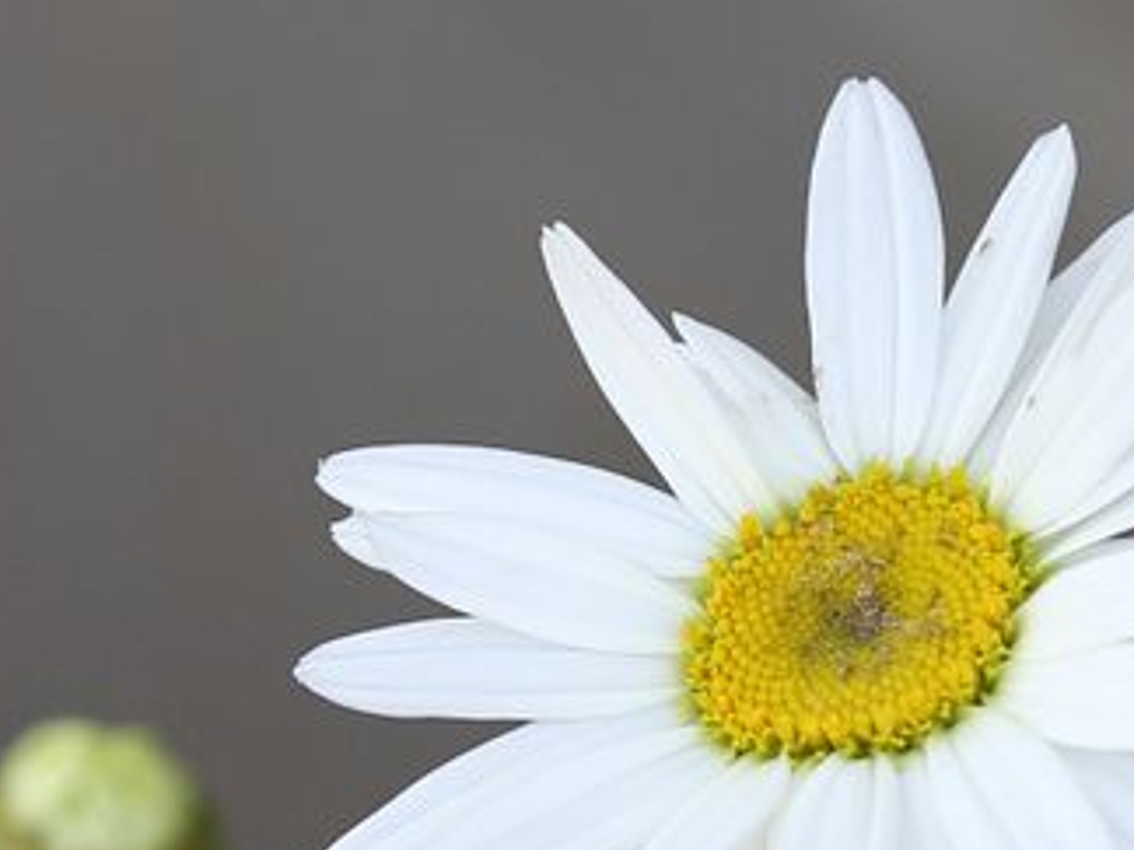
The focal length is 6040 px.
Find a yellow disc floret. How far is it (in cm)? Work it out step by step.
Location: (855, 617)
Edge pixels: (691, 704), (1013, 533)
Apparent size = √((1013 − 691)² + (704 − 533)²) = 365 px
Actual size ≈ 2.2 cm
Distance from the camera = focal length × actual size ÷ apparent size = 6040 × 2.2 ÷ 365 = 36.4 cm
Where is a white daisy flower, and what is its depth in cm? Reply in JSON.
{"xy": [859, 631], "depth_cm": 35.2}
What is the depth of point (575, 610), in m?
0.361
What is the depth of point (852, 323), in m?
0.366
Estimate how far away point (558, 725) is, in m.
0.355
